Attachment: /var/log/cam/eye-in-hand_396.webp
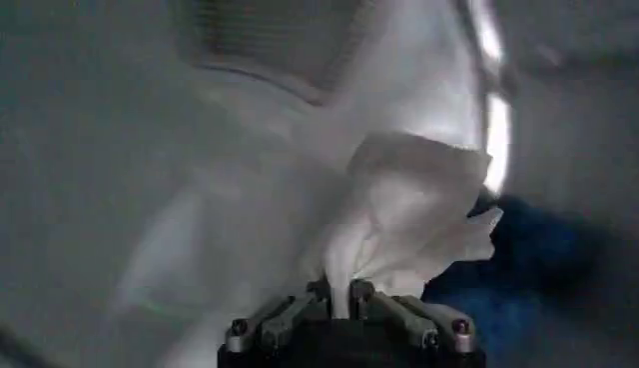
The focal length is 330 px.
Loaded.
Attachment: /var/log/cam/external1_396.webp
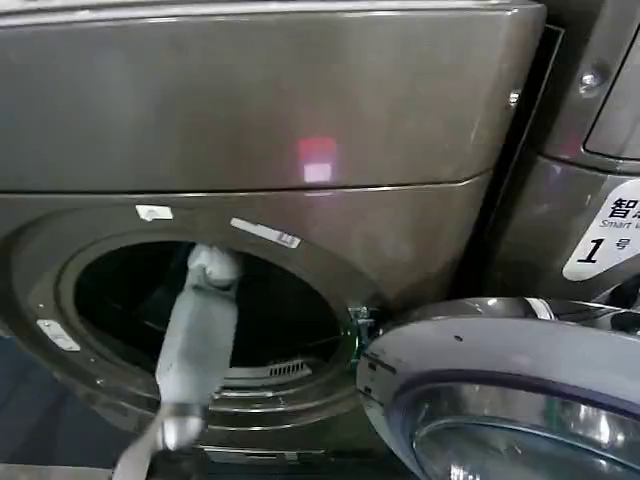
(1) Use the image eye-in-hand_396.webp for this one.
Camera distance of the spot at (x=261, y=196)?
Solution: The depth is 29.0cm.
